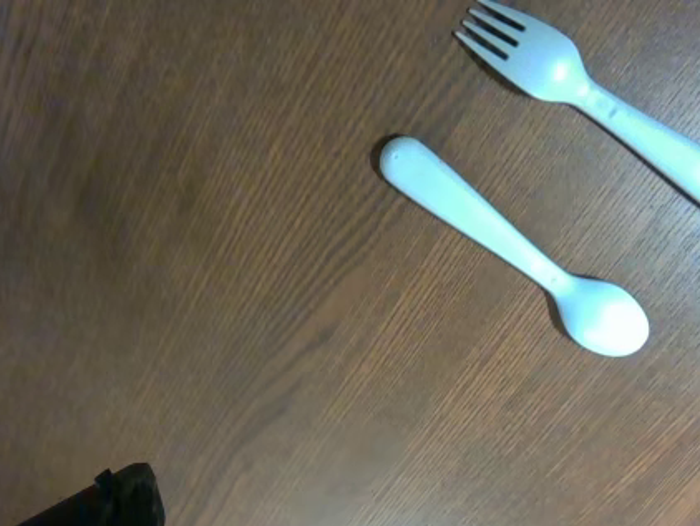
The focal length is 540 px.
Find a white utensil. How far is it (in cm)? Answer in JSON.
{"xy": [602, 316], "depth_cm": 25.8}
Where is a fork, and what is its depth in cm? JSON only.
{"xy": [533, 55], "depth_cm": 21.7}
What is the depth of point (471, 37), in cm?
22.4
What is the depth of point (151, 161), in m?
0.24
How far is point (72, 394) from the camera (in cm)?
28.6
